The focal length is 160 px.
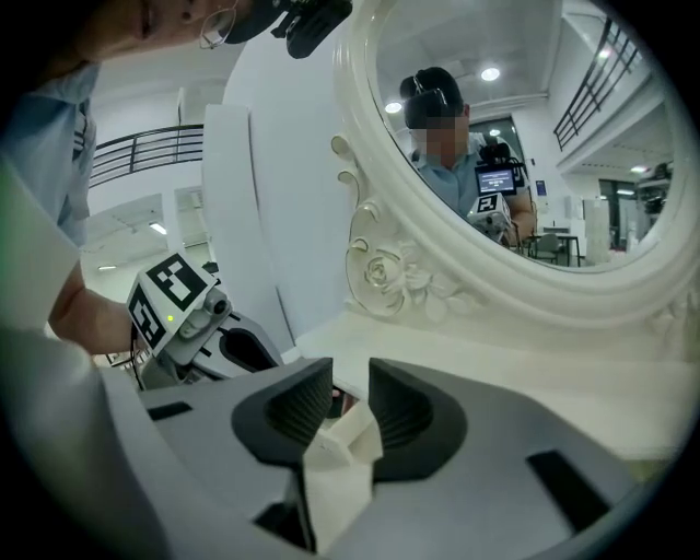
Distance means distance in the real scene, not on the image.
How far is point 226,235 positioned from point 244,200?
19.7 cm

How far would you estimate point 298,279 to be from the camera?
0.586 m

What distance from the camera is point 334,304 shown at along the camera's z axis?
44.3 centimetres

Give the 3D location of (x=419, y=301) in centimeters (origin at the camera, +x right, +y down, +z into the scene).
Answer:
(9.0, 2.9, 20.2)

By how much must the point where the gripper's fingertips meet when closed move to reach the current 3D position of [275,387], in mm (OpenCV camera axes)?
(-27, -3, -43)

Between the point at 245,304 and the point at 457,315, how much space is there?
2.803ft

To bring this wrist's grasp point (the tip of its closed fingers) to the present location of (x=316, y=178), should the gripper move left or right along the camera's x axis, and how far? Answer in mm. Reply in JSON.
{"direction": "left", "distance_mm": 75}

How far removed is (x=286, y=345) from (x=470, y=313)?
0.937 metres

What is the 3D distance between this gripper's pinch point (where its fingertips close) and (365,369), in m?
0.106

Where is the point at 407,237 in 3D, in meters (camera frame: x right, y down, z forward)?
(0.071, -0.050, 0.194)

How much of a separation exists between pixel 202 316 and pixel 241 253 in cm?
66.7

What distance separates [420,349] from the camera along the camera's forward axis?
193 millimetres

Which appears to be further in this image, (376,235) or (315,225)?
(315,225)

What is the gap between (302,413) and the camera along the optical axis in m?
0.073

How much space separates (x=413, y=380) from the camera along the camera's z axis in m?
0.073

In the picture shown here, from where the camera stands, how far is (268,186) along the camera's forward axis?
24.64 inches

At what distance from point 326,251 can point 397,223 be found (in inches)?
9.76

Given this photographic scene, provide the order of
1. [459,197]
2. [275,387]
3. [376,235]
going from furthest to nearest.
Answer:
[376,235], [459,197], [275,387]

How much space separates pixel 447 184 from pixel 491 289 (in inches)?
5.13

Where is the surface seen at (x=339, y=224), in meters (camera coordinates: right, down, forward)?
(-0.022, -0.119, 0.351)

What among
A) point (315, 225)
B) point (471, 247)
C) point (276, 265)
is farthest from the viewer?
point (276, 265)

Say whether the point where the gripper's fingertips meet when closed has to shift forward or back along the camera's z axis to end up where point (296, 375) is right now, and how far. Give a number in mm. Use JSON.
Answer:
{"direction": "back", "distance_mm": 29}

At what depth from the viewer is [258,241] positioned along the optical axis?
76.1 cm

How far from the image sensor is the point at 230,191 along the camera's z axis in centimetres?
64.3

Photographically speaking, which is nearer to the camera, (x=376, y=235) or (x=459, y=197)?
(x=459, y=197)

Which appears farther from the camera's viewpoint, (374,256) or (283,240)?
(283,240)

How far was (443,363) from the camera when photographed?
0.168 metres
